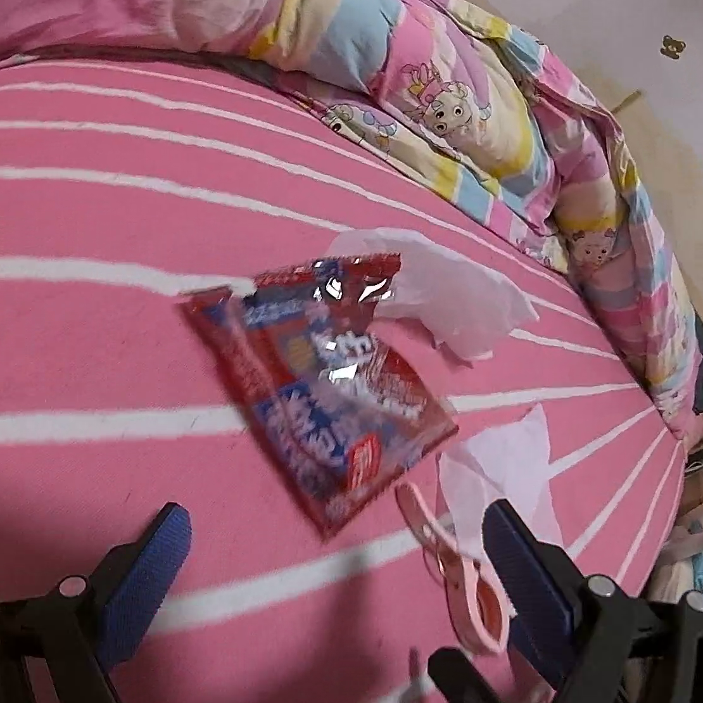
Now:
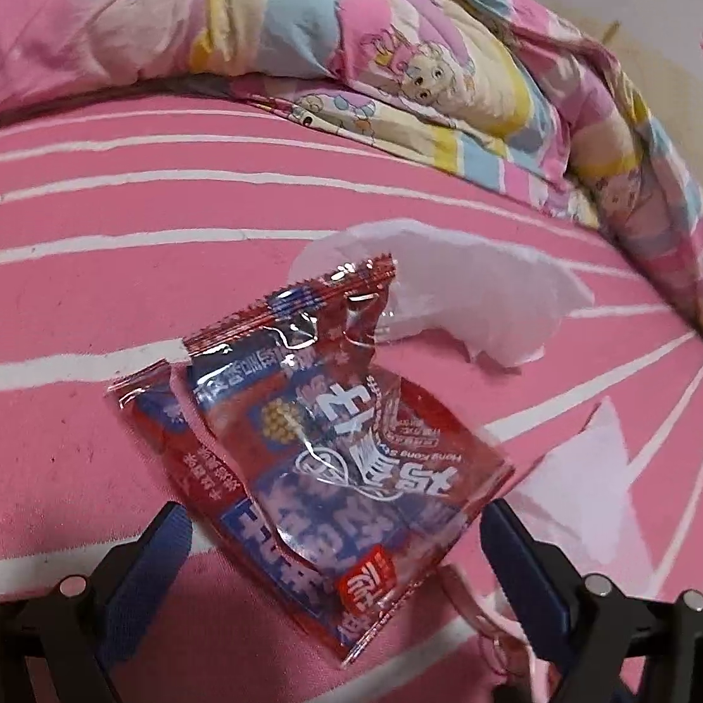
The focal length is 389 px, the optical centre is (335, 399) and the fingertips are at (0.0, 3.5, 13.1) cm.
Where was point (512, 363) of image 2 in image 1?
[466, 356]
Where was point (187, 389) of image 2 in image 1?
[238, 312]
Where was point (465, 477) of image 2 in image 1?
[424, 421]
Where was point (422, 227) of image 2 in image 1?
[425, 239]
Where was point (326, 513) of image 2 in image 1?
[326, 422]
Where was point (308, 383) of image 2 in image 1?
[321, 332]
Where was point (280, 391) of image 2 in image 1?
[303, 332]
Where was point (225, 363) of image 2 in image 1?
[269, 301]
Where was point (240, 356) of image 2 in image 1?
[281, 299]
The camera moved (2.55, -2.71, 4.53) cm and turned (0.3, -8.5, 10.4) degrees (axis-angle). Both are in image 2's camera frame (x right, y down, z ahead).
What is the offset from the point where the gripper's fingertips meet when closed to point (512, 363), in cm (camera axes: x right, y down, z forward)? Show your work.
Same point in image 1: (466, 356)
Lens distortion: large, but it has little effect on this depth
Without the rotation = (466, 356) rotated by (-0.3, 8.5, -10.4) degrees = (523, 326)
Shift in y = 326 - 363 = -37 px
Pixels from centre = 326 - 399 = -73 px
Depth = (focal length × move down - pixels from centre × move ahead) / shift = (389 × (-2.71) - (-73) × 4.53) / (-37) = (-1054.19 - (-330.69)) / (-37) = -723.5 / (-37) = 19.6 cm
Right of the camera ≈ 9.6 cm
Down from the camera ≈ -1.9 cm
From the fingertips = (right, down, depth) - fingertips = (9.6, -1.9, 19.6) - (0.0, 3.5, 13.1) = (9.6, -5.4, 6.5) cm
Would the fingertips close on that exact spot? no
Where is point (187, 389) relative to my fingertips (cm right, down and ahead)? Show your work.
Same point in image 1: (238, 312)
Lens distortion: small
Without the rotation = (238, 312) rotated by (-0.3, 8.5, -10.4) degrees = (284, 330)
Shift in x = 284 - 187 = 97 px
Pixels from centre = 284 - 335 = -51 px
Depth = (focal length × move right - pixels from centre × move ahead) / shift = (389 × 2.55 - (-51) × 4.53) / 97 = (991.95 - (-231.03)) / 97 = 1222.98 / 97 = 12.6 cm
Right of the camera ≈ -5.1 cm
Down from the camera ≈ -0.3 cm
From the fingertips = (right, down, depth) - fingertips = (-5.1, -0.3, 12.6) - (0.0, 3.5, 13.1) = (-5.1, -3.8, -0.5) cm
Would the fingertips close on that exact spot? no
